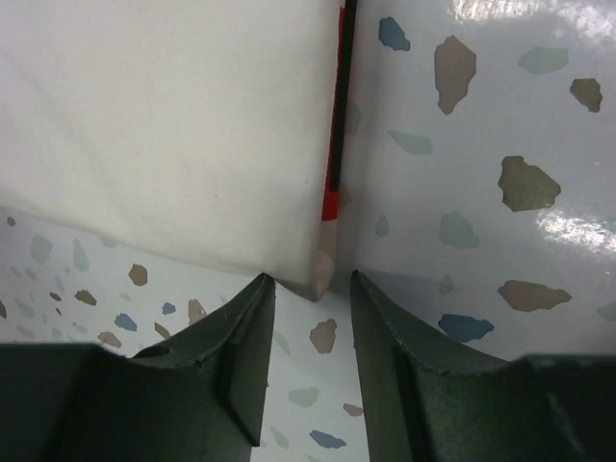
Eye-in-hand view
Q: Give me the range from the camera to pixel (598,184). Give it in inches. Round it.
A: 4 in
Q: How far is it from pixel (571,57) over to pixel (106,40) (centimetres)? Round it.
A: 15 cm
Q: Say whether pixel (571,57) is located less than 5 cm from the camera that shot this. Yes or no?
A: No
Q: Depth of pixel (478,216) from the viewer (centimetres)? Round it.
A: 12 cm
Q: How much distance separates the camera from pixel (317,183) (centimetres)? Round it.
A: 12 cm
